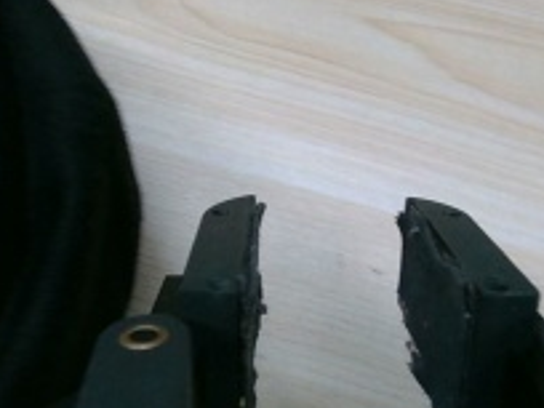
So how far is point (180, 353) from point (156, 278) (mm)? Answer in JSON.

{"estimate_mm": 87}

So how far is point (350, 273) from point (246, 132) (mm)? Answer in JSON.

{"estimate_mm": 54}

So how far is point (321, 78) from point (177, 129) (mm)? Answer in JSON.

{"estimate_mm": 48}

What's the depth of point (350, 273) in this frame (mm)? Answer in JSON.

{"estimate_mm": 153}

